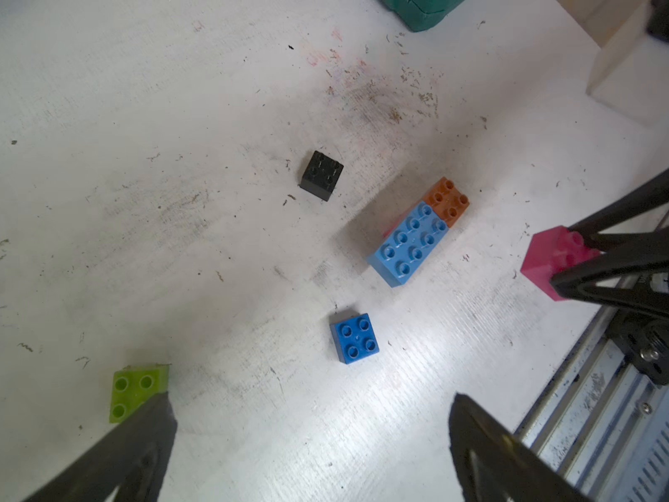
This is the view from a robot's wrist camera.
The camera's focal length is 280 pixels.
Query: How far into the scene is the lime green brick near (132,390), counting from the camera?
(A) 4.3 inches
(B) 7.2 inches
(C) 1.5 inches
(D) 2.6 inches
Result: (B)
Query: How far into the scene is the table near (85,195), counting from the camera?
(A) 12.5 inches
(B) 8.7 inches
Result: (B)
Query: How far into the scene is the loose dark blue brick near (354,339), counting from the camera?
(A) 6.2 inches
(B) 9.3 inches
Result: (B)
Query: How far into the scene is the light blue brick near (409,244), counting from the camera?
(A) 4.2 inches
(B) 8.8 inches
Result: (B)
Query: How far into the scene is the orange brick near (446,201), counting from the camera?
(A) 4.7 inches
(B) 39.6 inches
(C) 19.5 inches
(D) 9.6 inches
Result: (D)
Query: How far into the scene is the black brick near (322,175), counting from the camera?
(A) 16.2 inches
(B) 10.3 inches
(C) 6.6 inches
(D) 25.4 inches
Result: (B)
